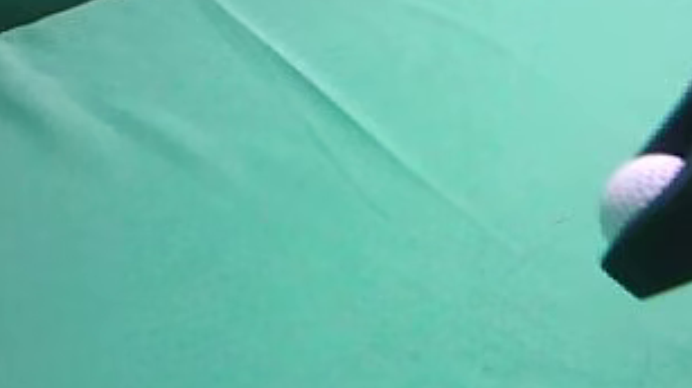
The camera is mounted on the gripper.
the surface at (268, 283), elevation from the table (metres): 0.000
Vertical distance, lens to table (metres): 0.350
